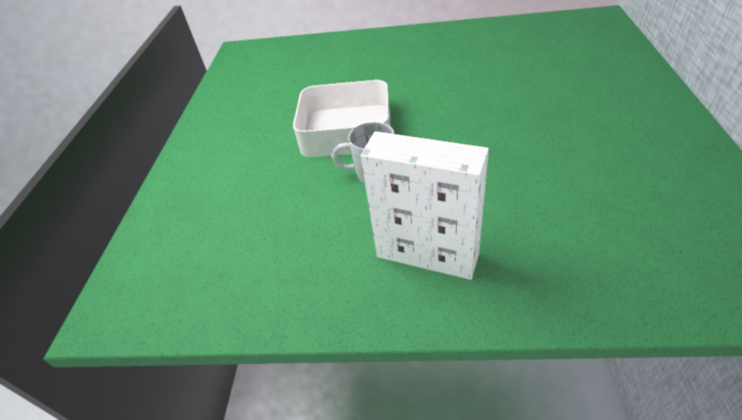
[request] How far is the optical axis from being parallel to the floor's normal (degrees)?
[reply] 45
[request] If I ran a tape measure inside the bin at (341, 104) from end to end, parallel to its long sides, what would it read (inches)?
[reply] 7.4
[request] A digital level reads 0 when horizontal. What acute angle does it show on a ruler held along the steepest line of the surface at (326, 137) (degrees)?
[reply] 90
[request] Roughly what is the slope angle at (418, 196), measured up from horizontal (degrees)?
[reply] 90
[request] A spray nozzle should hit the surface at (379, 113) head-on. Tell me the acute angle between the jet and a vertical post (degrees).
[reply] 0
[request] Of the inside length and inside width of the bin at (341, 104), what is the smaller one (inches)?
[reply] 6.6
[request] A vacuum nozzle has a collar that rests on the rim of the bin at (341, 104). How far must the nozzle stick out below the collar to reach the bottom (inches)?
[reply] 2.5
